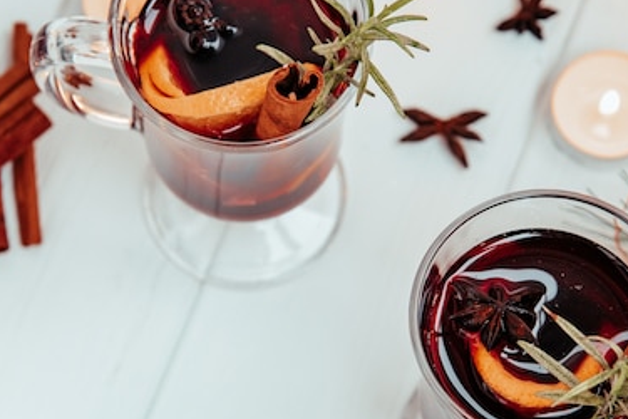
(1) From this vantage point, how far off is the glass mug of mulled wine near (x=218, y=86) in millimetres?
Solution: 576 mm.
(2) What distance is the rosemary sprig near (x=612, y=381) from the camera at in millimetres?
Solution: 536 mm.
